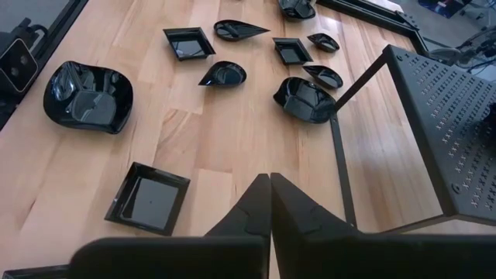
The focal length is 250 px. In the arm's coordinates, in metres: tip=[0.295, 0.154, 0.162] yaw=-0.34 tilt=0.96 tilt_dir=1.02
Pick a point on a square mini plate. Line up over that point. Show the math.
Square mini plate: at (145, 208)
Spot straight below the gripper: (206, 252)
Gap right in the image ~ -0.066 m
Gap up in the image ~ 0.036 m
Image right, in the arm's axes = (cos(yaw), sin(yaw)) = (cos(-0.34), sin(-0.34)) = (0.943, -0.333)
Image up, in the arm's axes = (-sin(yaw), cos(yaw)) = (0.333, 0.943)
Move = gap right * image right + gap up * image up = -0.066 * (0.943, -0.333) + 0.036 * (0.333, 0.943) = (-0.050, 0.056) m
New position = tip + move = (0.295, 0.154) + (-0.050, 0.056) = (0.245, 0.210) m
Length of the move = sqrt((-0.050)**2 + 0.056**2) = 0.075 m
Lined up before moving (within 0.02 m)? 0.075 >= 0.02, so no
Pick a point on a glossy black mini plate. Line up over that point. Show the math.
Glossy black mini plate: at (291, 50)
Spot straight below the gripper: (206, 252)
Gap right in the image ~ 0.125 m
Gap up in the image ~ 0.349 m
Image right, in the arm's axes = (cos(yaw), sin(yaw)) = (cos(-0.34), sin(-0.34)) = (0.943, -0.333)
Image up, in the arm's axes = (-sin(yaw), cos(yaw)) = (0.333, 0.943)
Move = gap right * image right + gap up * image up = 0.125 * (0.943, -0.333) + 0.349 * (0.333, 0.943) = (0.234, 0.287) m
New position = tip + move = (0.295, 0.154) + (0.234, 0.287) = (0.529, 0.441) m
Length of the move = sqrt(0.234**2 + 0.287**2) = 0.370 m
Lined up before moving (within 0.02 m)? 0.370 >= 0.02, so no
